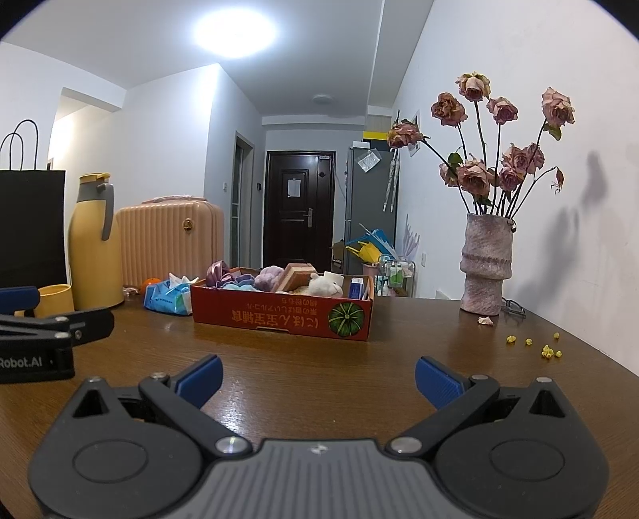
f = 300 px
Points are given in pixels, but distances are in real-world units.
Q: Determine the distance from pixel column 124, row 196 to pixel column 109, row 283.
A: That's roughly 3012 mm.
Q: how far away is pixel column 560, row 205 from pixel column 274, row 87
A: About 3756 mm apart.
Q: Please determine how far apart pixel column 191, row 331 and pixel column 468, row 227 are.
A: Approximately 648 mm.
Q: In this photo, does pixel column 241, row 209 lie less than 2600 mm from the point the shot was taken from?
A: No.
